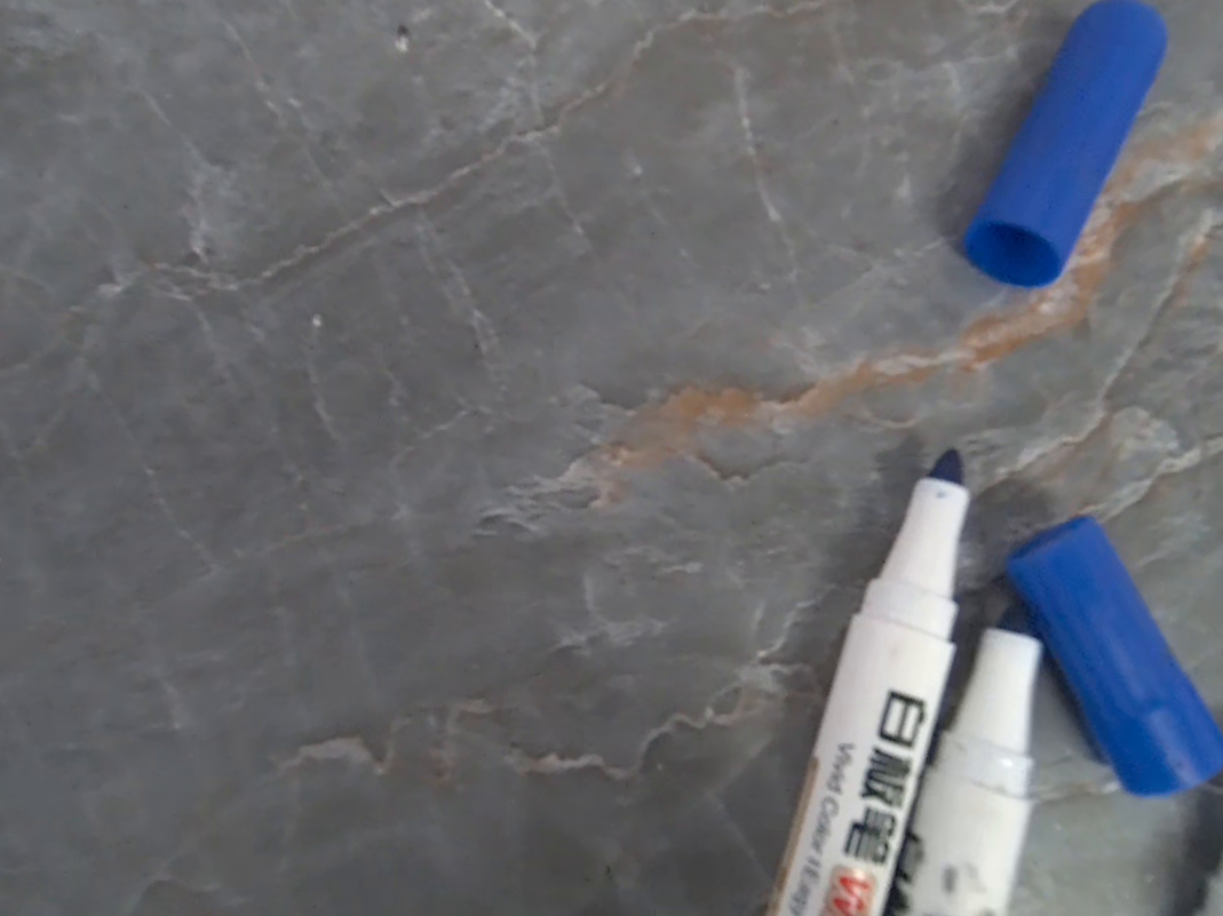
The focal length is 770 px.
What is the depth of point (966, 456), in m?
0.11
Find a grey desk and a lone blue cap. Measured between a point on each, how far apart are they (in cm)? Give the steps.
Grey desk: pixel (34, 494), depth ≈ 10.7 cm
Lone blue cap: pixel (1066, 143), depth ≈ 10.3 cm
Difference in the image plane ≈ 14.7 cm
Depth difference = 10.7 − 10.3 = 0.4 cm
Total distance = √(difference in the image plane² + depth difference²) = √(14.7² + 0.4²) = 14.7 cm
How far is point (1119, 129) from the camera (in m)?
0.10
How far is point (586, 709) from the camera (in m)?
0.11
